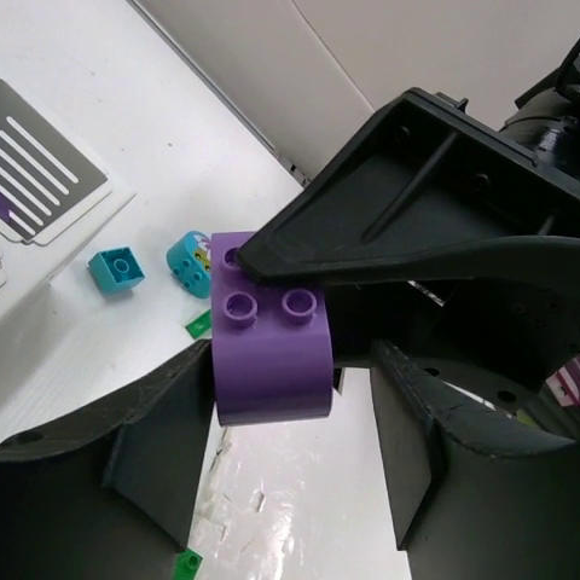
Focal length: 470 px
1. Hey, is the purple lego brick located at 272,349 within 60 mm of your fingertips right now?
yep
